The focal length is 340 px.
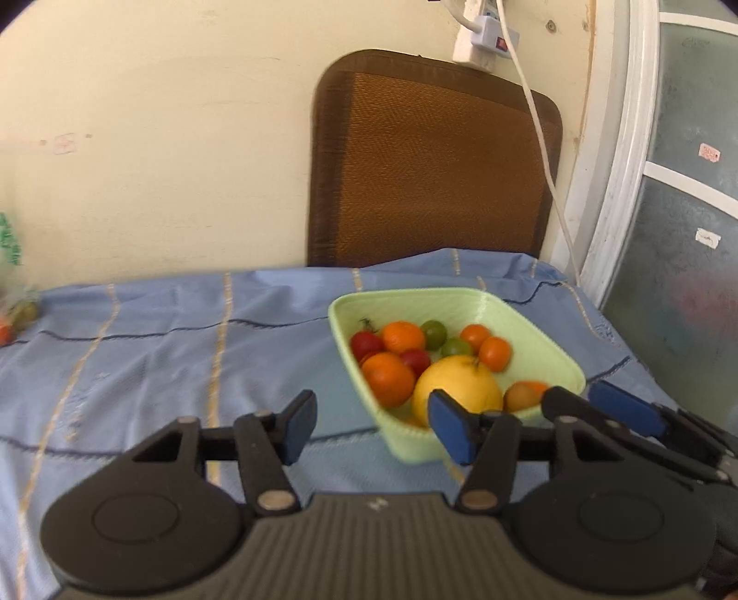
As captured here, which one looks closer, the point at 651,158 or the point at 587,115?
the point at 651,158

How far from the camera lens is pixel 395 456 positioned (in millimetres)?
222

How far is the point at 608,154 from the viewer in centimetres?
43.1

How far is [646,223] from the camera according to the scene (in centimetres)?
38.9

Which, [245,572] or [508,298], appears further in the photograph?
[508,298]

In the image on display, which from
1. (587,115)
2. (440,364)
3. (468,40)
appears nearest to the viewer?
(440,364)

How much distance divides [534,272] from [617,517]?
0.51 metres

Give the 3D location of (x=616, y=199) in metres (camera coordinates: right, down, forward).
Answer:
(0.373, -0.186, 0.419)

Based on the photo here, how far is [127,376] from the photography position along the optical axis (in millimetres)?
241

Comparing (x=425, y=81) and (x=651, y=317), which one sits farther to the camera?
(x=651, y=317)

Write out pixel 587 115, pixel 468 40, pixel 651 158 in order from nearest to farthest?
1. pixel 468 40
2. pixel 651 158
3. pixel 587 115

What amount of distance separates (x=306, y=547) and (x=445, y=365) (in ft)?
0.61

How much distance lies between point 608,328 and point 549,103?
341mm

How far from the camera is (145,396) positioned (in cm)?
23.0

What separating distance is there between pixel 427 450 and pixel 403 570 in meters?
0.16

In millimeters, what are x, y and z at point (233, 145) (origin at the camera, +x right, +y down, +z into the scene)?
(-163, -195, 329)

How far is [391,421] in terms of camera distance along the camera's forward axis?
180mm

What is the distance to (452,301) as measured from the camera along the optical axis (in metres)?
0.34

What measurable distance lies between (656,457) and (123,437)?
31.2 cm

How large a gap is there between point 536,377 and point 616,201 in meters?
0.36

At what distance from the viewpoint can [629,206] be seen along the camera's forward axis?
1.312ft

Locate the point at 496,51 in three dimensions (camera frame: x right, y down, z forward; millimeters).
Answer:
(139, -311, 294)

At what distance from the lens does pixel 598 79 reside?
1.235 ft
